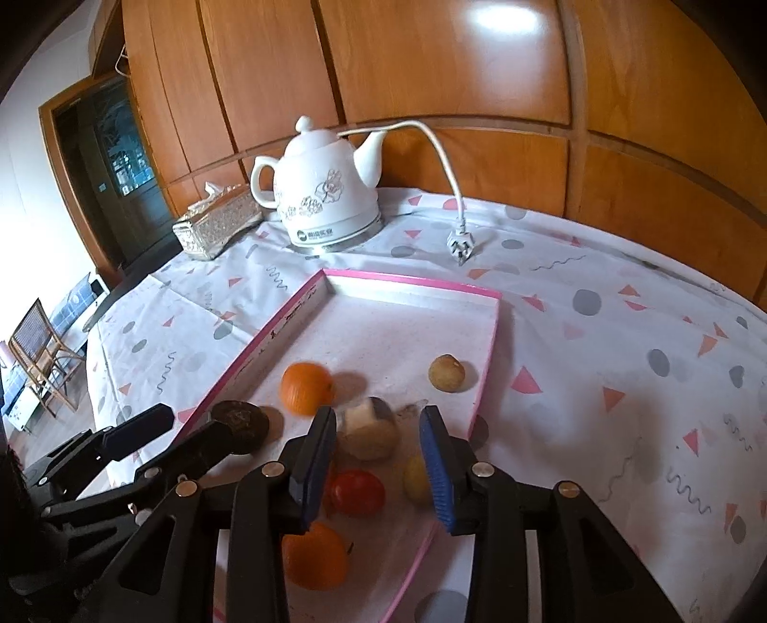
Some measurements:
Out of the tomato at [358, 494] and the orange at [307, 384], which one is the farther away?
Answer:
orange
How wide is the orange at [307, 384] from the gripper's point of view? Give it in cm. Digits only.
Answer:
3.9
